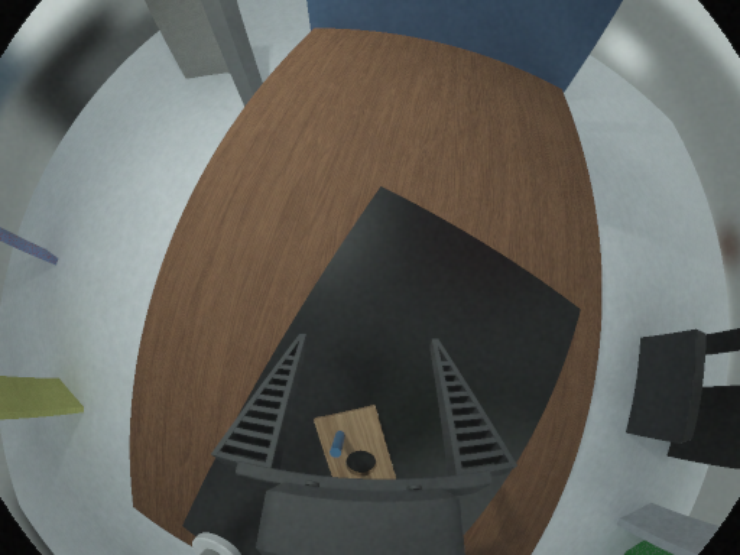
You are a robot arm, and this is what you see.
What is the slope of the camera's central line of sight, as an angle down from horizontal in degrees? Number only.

76

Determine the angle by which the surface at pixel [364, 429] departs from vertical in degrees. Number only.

90

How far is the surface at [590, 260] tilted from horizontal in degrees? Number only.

0

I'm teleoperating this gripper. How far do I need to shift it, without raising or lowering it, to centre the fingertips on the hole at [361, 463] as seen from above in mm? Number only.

156

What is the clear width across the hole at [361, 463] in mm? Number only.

38

